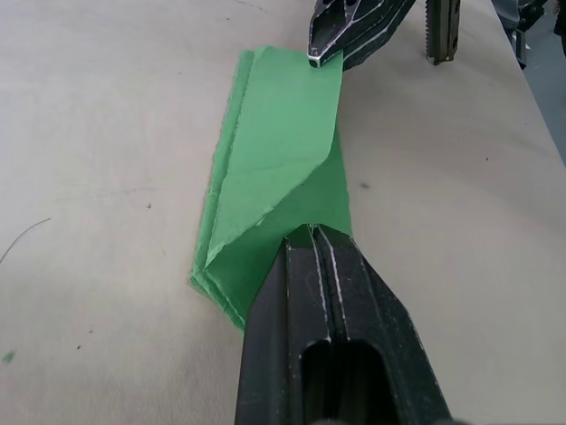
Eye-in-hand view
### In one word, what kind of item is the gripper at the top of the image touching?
Sheet

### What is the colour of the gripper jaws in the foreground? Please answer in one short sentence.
The gripper jaws are black.

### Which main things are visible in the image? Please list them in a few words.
Folded sheet, robotic grippers, flat work surface

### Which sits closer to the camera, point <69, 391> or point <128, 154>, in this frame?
Point <69, 391>

